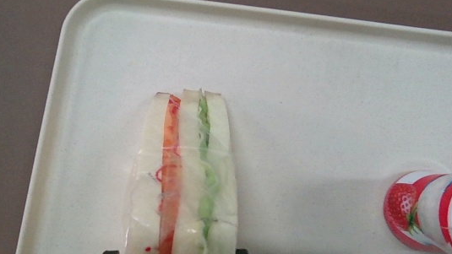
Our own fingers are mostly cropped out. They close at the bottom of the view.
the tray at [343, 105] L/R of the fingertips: Right.
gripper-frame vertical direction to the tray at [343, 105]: Up.
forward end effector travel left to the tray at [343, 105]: 3 inches.
